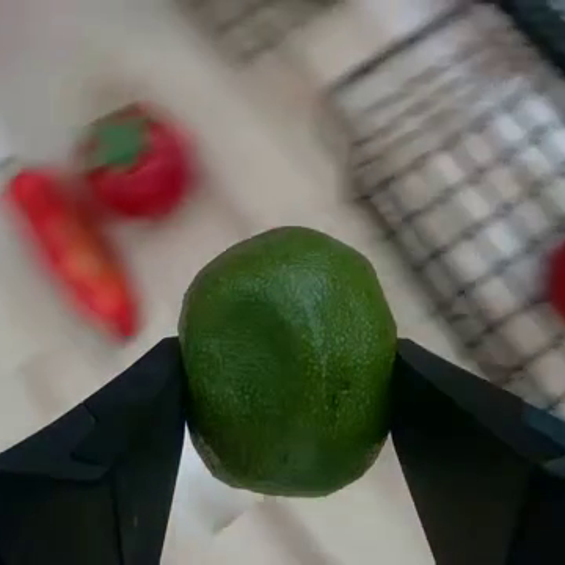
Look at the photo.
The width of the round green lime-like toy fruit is 4 centimeters.
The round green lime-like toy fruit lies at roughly 8 centimeters from the camera.
